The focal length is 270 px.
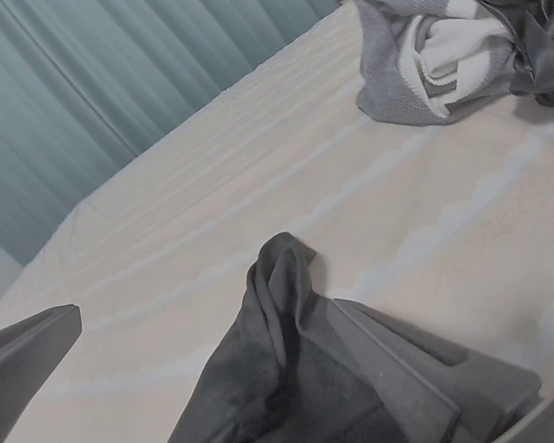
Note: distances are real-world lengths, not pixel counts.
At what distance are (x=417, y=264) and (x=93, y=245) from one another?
54.3cm

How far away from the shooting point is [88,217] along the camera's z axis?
702mm

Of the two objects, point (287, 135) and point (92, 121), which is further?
point (92, 121)

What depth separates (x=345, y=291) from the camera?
0.516 feet

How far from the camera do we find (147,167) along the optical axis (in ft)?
2.390

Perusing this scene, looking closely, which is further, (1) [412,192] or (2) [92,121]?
(2) [92,121]

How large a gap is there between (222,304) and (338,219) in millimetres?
103

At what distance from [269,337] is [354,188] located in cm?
12.8

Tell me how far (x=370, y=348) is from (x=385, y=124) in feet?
0.706

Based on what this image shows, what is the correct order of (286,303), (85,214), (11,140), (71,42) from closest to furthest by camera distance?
(286,303) → (85,214) → (71,42) → (11,140)

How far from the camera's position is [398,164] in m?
0.200

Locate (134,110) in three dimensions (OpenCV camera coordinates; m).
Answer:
(-0.711, -0.562, 1.156)

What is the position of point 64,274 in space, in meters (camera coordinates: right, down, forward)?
(-0.414, 0.126, 0.430)

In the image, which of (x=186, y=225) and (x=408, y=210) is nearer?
(x=408, y=210)

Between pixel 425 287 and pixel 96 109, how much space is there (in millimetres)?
1513

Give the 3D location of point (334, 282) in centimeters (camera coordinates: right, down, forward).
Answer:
(3.5, 3.6, 16.5)

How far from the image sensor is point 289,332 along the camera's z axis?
0.130 meters

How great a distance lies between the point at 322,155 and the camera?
0.865 ft

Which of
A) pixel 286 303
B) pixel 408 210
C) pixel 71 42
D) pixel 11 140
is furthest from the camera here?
pixel 11 140

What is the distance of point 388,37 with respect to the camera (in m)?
0.205

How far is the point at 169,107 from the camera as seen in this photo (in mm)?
1190

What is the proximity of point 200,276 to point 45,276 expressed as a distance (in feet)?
1.869

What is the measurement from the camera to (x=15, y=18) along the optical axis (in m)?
0.677
